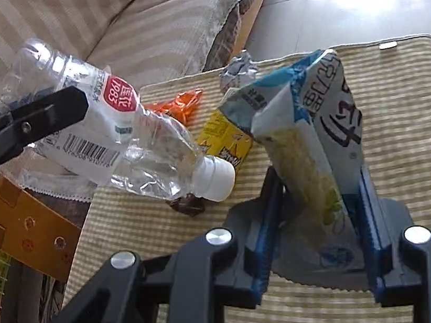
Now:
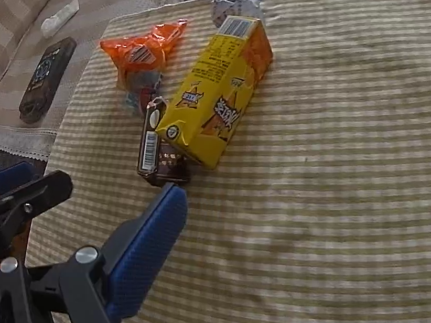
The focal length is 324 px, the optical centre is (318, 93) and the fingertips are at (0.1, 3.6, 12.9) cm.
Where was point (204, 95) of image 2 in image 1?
[211, 147]
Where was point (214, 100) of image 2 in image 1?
[218, 150]
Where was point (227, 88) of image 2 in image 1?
[228, 142]
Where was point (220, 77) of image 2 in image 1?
[222, 134]
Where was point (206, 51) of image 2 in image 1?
[213, 115]
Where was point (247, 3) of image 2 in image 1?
[245, 77]
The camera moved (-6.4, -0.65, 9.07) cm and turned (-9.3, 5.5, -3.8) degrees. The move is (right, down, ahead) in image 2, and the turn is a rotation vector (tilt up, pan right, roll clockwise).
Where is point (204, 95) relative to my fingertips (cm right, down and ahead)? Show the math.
Same point in image 1: (211, 147)
Lens distortion: too large to triangulate
Estimated depth ≈ 24.5 cm
Right of the camera ≈ -9.0 cm
Down from the camera ≈ 0.1 cm
Offset = (right, down, depth) - fingertips = (-9.0, 0.1, 24.5) - (0.1, 3.6, 12.9) = (-9.1, -3.5, 11.6) cm
Between the fingers? no
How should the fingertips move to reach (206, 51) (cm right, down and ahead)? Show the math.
Same point in image 1: (213, 115)
Lens distortion: small
Without the rotation = (213, 115) rotated by (9.3, -5.5, 3.8) degrees = (177, 54)
Disparity in x = 177 - 206 = -29 px
Pixels from centre = 177 - 318 = -141 px
Depth = (focal length · move right - pixels from centre · move ahead) / disparity = (324 · (-6.4) - (-141) · 9.07) / (-29) = (-2073.6 - (-1278.87)) / (-29) = -794.73 / (-29) = 27.4 cm
Right of the camera ≈ -10.0 cm
Down from the camera ≈ -3.7 cm
Offset = (right, down, depth) - fingertips = (-10.0, -3.7, 27.4) - (0.1, 3.6, 12.9) = (-10.1, -7.3, 14.5) cm
Between the fingers? no
